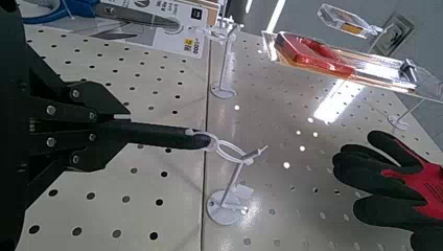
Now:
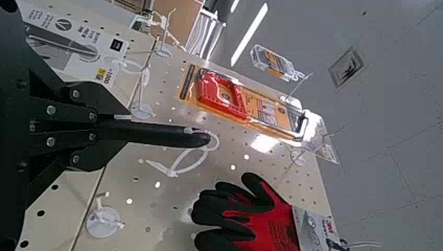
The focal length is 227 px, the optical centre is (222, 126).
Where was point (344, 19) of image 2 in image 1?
out of view
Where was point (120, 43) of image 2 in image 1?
[200, 11]
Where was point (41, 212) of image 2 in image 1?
[159, 201]
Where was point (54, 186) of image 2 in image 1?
[163, 173]
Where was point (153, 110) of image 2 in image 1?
[233, 89]
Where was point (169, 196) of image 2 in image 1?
[281, 174]
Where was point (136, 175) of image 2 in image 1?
[239, 155]
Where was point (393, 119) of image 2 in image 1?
out of view
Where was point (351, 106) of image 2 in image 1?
hidden
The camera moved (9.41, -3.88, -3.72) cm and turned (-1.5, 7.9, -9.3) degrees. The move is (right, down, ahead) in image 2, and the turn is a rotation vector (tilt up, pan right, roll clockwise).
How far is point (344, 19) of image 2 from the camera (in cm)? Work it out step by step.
Same point in image 1: out of view, so can't triangulate
Depth by eye ~ 178.1 cm
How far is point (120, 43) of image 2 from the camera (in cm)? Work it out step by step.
Same point in image 1: (200, 11)
Lens distortion: small
With the camera's turn undone = (200, 11) rotated by (1.5, -7.9, 9.3) degrees = (188, -3)
Parallax in x = 188 - 120 = 68 px
Pixels from centre = 188 - 222 = -34 px
Depth = (focal length * move right - pixels from centre * move ahead) / parallax = (227 * 9.41 - (-34) * (-3.72)) / 68 = (2136.07 - 126.48) / 68 = 2009.59 / 68 = 29.6 cm
